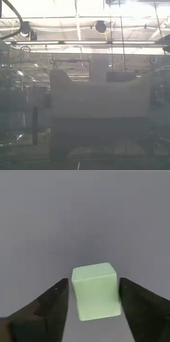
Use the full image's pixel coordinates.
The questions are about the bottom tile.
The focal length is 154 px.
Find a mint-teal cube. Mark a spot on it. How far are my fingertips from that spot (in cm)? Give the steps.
Where the fingertips would meet: at (93, 285), depth ≈ 11.0 cm
Mint-teal cube: at (96, 291), depth ≈ 9.8 cm
Forward = object depth - fingertip depth = 9.8 - 11.0 = -1.2 cm
Right of the fingertips ≈ 0.0 cm
Down from the fingertips ≈ 0.2 cm
Straight-line distance = sqrt(forward^2 + right^2 + down^2) = sqrt((-1.2)^2 + 0.0^2 + 0.2^2) = 1.2 cm
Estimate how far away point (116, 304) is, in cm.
10.0
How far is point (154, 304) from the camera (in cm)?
6.5
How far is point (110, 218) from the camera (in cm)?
12.7
